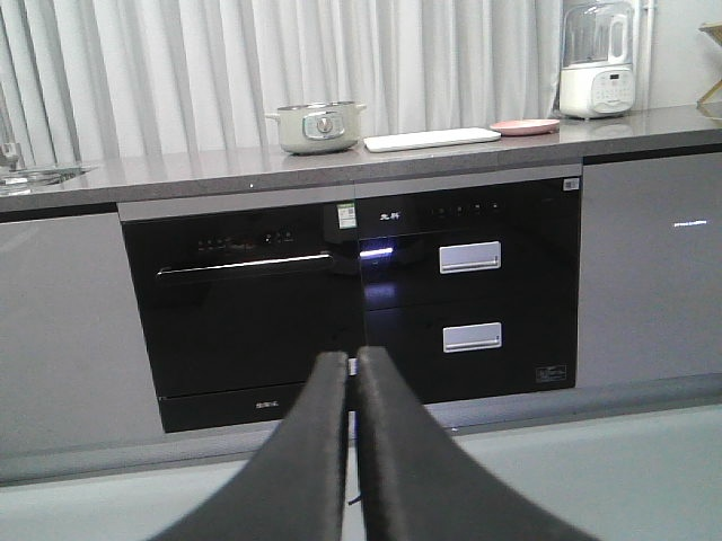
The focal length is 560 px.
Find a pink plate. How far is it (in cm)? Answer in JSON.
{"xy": [526, 126], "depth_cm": 162.8}
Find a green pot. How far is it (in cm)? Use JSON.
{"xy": [319, 126], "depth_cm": 156.0}
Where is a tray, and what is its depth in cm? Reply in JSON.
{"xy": [433, 139], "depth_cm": 167.7}
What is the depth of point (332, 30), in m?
1.89
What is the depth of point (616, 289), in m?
1.54
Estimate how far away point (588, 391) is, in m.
1.64
